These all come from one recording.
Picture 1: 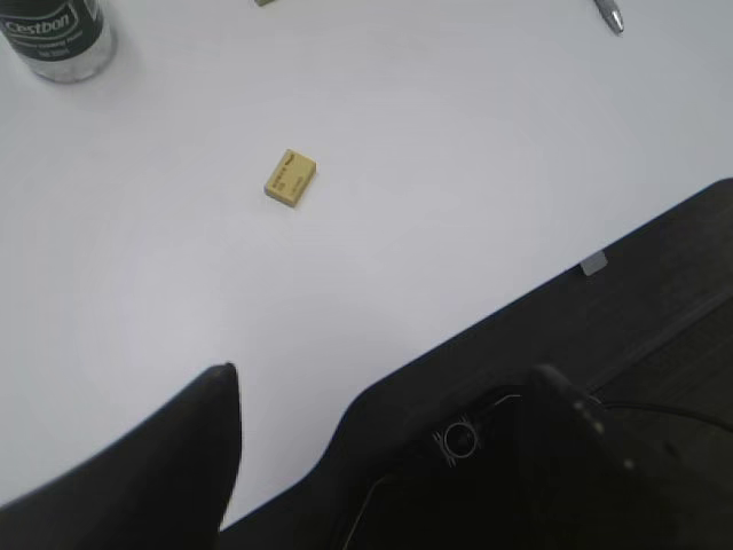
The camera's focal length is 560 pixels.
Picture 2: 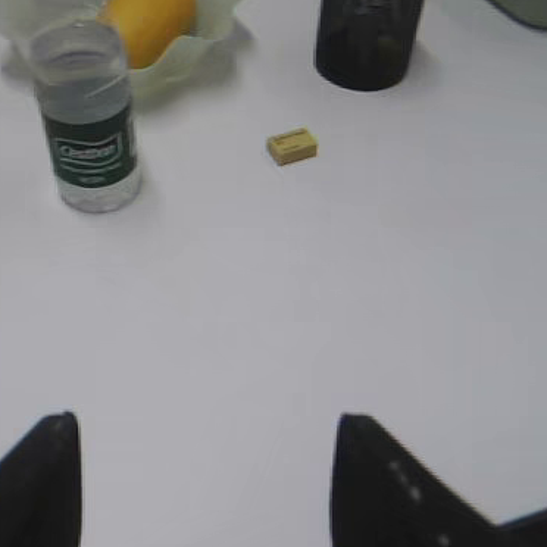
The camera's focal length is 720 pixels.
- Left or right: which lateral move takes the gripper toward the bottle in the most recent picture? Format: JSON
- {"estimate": "left"}
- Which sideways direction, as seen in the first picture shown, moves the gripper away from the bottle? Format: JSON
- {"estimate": "right"}
